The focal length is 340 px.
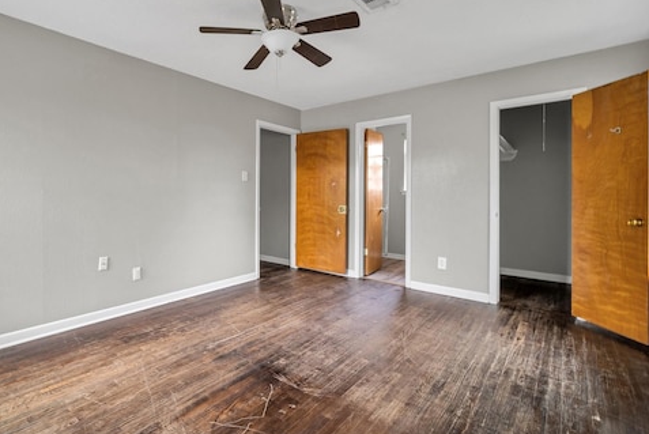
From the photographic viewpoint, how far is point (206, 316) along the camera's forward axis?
318 cm

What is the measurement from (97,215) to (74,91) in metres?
1.10

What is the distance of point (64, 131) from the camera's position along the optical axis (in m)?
2.64

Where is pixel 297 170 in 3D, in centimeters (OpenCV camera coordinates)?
(-48, -73, 539)

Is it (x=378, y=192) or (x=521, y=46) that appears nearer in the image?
(x=521, y=46)

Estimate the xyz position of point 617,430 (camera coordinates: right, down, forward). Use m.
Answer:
(1.44, 1.08, 1.91)

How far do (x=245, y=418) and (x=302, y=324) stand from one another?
54.4 inches

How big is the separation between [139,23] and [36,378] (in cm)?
270

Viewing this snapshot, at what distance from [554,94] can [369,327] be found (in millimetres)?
2947

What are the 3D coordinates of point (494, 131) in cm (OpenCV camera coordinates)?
(181, -93, 399)

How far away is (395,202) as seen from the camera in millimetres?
6761

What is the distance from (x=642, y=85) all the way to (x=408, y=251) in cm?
256

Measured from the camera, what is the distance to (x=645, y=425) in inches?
77.7

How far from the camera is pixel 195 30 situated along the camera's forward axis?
272 cm

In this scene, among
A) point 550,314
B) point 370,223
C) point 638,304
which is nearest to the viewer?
point 638,304

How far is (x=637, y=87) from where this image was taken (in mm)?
2919

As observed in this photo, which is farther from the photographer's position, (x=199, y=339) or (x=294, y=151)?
(x=294, y=151)

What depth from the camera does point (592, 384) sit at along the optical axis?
7.75 feet

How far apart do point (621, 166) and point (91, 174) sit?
445 cm

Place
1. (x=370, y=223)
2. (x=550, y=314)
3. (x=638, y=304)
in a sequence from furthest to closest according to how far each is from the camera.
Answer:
(x=370, y=223) > (x=550, y=314) > (x=638, y=304)

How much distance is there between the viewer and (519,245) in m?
5.44

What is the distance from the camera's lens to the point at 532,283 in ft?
16.5

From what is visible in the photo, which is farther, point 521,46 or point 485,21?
point 521,46
